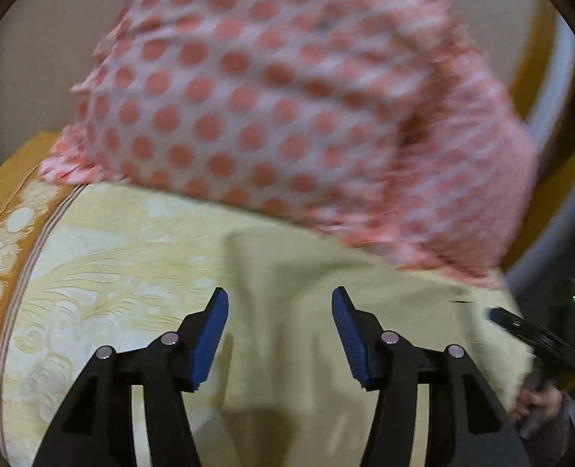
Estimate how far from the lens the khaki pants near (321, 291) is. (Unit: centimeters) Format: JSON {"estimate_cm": 23.3}
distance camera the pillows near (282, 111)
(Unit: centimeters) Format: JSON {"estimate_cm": 22.2}
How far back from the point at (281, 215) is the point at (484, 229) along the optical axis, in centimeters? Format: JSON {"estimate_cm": 5.4}
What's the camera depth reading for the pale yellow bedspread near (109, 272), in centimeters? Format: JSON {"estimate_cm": 15.3}
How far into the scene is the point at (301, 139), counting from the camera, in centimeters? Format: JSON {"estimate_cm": 24.0}
